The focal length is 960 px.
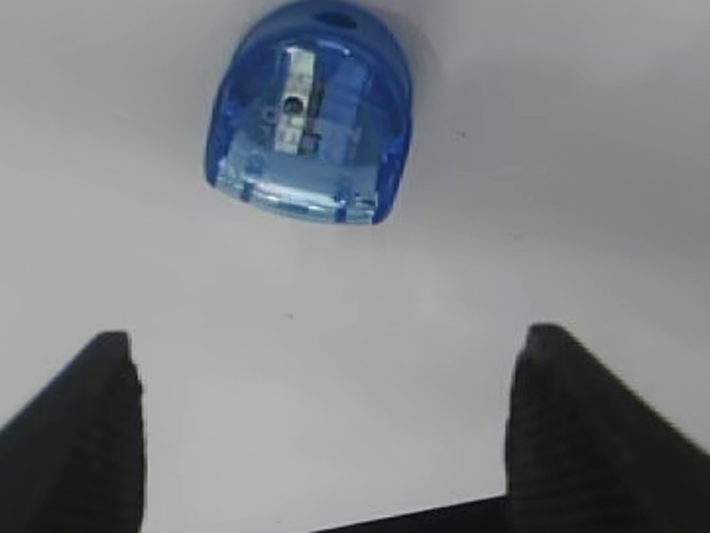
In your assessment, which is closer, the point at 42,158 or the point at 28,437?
the point at 28,437

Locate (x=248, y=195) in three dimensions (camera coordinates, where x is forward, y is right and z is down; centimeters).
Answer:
(17.6, -2.0, -1.3)

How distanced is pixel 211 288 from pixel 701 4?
0.374 ft

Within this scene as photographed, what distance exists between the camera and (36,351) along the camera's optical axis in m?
0.225

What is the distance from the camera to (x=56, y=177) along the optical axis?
19.9 centimetres

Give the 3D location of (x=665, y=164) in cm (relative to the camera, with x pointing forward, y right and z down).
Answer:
(18.8, 6.0, -2.0)

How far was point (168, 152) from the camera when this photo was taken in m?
0.194

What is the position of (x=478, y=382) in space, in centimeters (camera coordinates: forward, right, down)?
(22.1, 2.8, 2.6)

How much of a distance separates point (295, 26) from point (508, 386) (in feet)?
0.330

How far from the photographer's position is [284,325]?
0.216 m

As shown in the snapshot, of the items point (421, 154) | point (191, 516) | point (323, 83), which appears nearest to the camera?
point (323, 83)

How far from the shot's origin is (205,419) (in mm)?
233

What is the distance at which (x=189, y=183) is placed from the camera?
19.7cm

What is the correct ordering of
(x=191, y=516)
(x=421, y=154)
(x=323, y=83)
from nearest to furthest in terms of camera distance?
(x=323, y=83) < (x=421, y=154) < (x=191, y=516)

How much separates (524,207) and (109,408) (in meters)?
0.113

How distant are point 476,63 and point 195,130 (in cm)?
5.7

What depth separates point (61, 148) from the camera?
7.68 inches

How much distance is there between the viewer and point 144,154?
0.637 feet

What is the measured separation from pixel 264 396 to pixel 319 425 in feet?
0.049

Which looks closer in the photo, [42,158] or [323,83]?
[323,83]

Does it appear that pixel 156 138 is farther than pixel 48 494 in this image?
Yes

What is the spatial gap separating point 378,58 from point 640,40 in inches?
1.97

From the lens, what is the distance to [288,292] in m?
0.211
